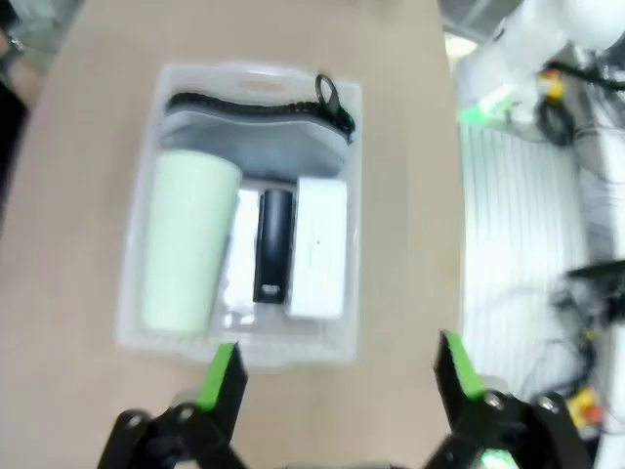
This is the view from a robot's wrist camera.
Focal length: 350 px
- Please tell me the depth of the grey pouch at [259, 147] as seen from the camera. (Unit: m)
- That's 0.336 m.
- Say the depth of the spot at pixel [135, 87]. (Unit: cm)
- I'd estimate 38.0 cm.
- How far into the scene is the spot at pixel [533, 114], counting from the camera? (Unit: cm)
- It's about 63.3 cm away.
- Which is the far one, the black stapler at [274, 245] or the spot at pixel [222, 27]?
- I think the spot at pixel [222, 27].
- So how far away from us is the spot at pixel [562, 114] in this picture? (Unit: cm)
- Its depth is about 68.1 cm.
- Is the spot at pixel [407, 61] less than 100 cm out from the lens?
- yes
